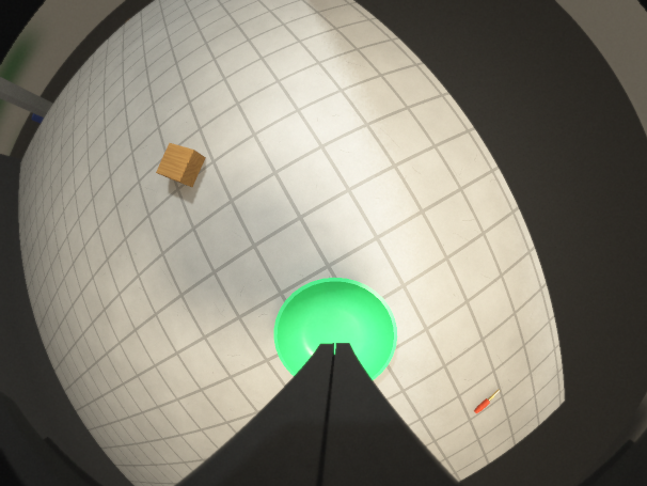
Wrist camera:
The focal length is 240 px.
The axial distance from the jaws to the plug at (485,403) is 9 centimetres.
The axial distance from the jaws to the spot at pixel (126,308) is 9 centimetres.
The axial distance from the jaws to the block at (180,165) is 7 centimetres.
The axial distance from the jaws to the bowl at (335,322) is 9 centimetres.
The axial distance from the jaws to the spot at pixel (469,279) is 10 centimetres.
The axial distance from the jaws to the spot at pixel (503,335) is 10 centimetres.
